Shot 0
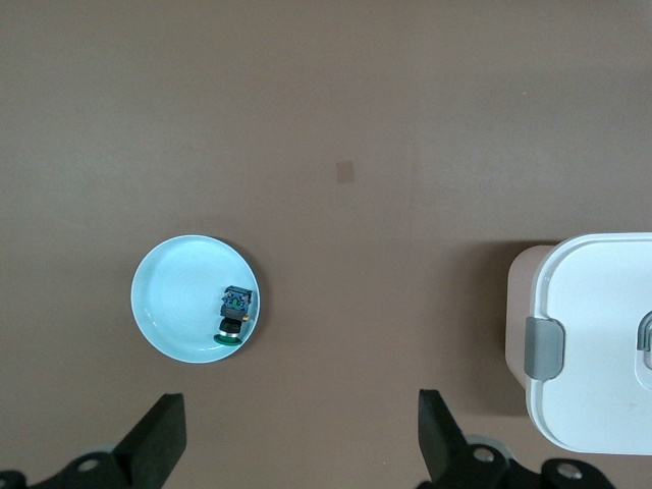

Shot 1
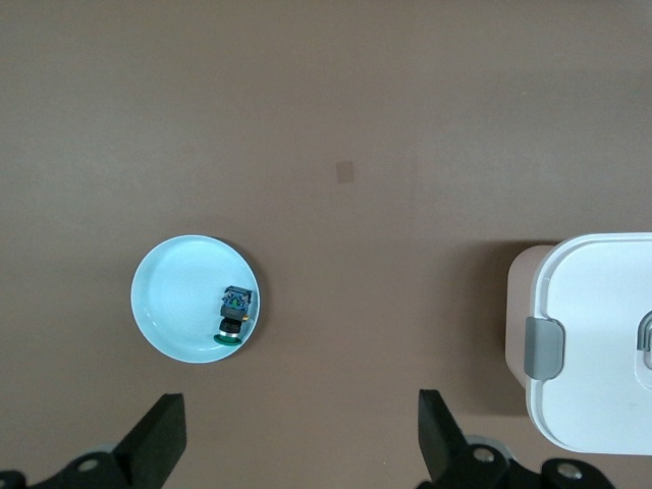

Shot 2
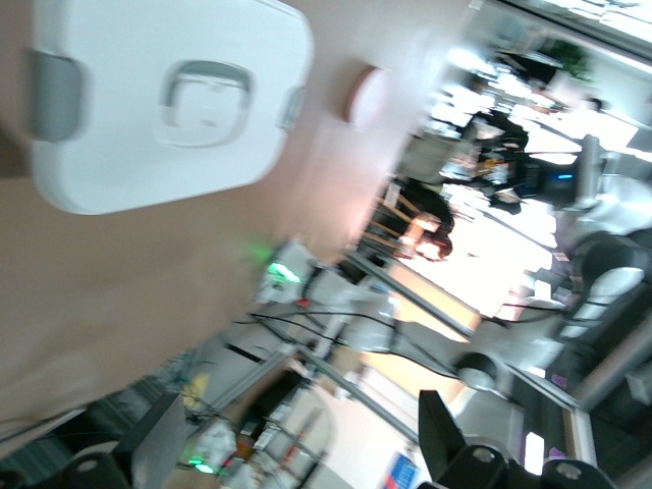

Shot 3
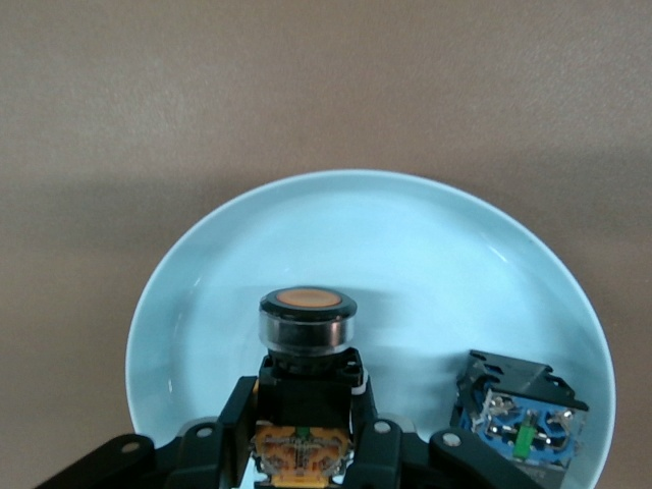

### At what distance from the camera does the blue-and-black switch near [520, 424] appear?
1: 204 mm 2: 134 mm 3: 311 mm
2: 134 mm

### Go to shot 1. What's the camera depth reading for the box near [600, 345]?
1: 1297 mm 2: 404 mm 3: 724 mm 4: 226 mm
2: 404 mm

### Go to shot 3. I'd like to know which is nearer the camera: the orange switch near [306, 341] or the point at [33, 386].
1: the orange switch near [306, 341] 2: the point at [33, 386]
1: the orange switch near [306, 341]

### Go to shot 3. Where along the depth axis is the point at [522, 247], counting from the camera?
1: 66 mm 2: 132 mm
2: 132 mm

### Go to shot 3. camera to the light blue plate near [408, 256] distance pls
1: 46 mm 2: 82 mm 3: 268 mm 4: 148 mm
4: 148 mm

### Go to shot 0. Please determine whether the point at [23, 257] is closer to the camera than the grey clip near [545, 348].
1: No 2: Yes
1: No

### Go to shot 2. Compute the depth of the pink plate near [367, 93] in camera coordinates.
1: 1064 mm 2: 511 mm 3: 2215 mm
1: 1064 mm

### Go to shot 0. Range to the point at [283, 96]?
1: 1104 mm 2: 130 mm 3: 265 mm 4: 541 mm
4: 541 mm

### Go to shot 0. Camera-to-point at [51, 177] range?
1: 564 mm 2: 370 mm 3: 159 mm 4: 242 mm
1: 564 mm

